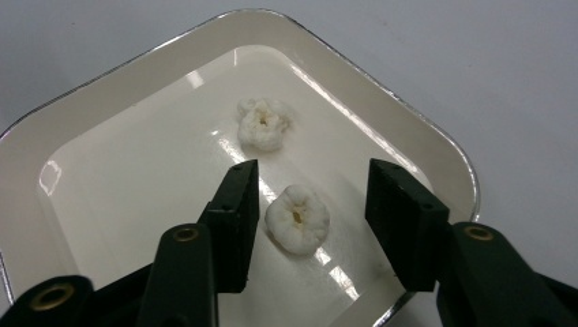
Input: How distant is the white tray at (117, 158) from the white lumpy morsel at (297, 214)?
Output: approx. 3.5 inches
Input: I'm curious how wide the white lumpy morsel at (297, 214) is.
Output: approx. 0.8 inches
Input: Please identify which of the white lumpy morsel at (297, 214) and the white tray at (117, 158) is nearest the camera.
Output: the white lumpy morsel
